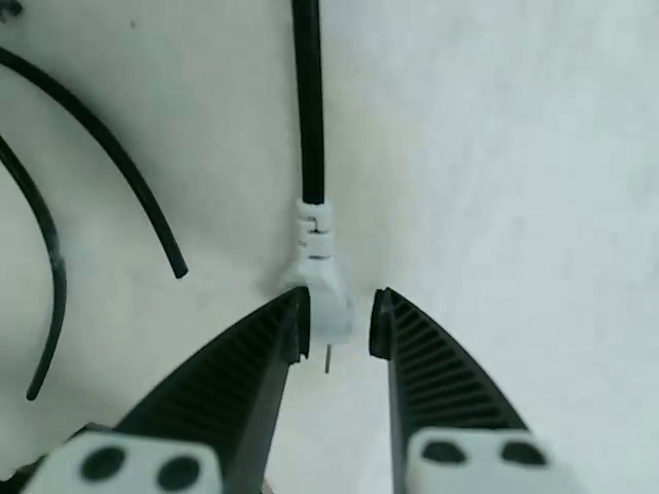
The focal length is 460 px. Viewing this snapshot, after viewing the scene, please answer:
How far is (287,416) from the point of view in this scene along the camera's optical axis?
0.159 metres

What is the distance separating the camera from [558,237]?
0.367 feet

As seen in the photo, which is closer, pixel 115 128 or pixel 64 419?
pixel 115 128

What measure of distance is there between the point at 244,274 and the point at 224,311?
16mm

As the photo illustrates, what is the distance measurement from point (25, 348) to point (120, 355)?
0.034 meters

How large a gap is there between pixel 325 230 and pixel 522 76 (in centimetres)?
5.5

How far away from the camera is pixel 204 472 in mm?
70

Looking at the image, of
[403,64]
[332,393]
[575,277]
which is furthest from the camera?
[332,393]

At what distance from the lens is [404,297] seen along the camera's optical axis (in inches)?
4.75

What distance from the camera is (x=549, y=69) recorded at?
93 millimetres

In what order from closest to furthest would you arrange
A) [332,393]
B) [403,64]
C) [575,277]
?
[403,64], [575,277], [332,393]

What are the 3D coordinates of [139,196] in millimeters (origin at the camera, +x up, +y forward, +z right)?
(13, 114, -49)

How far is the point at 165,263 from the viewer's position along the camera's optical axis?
12.9 centimetres

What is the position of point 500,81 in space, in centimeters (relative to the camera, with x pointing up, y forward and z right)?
(3.3, 9.4, 3.3)

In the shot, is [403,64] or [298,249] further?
[298,249]

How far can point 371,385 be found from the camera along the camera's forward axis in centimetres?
14.6

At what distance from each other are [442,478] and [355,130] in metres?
0.070

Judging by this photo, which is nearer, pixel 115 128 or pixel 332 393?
pixel 115 128

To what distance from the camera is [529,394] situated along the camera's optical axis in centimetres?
14.0

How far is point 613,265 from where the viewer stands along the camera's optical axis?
115 millimetres

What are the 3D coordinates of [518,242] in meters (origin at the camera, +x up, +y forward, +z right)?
(0.001, 0.113, 0.043)

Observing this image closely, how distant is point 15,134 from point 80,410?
0.353ft

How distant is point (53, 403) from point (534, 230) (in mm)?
176
